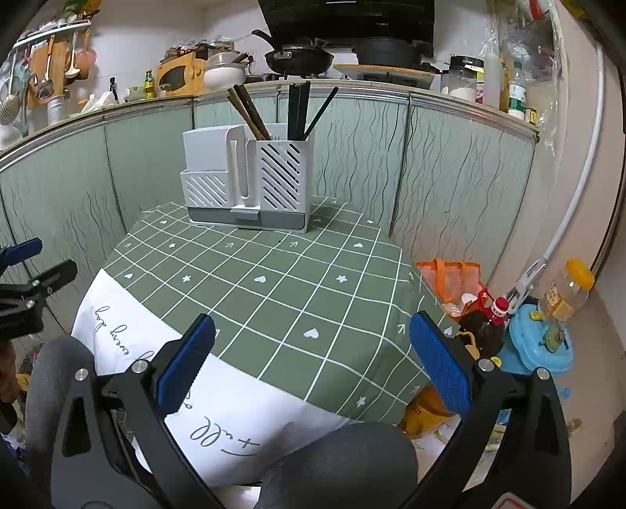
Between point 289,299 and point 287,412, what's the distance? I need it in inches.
~5.5 inches
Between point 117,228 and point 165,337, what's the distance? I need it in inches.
~30.0 inches
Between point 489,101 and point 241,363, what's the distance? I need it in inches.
~36.2 inches
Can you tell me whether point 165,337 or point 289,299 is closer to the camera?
point 165,337
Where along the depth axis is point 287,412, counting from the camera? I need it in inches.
~6.9 inches
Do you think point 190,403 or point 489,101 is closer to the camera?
point 190,403
